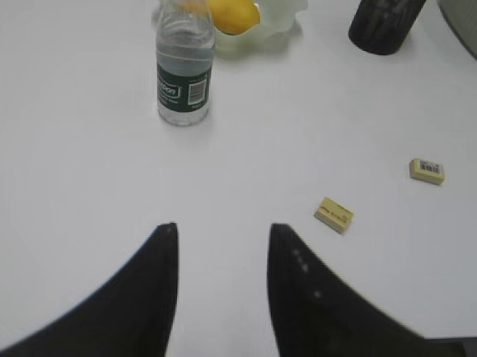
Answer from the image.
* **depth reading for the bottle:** 15 inches.
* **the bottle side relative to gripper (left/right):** Left.
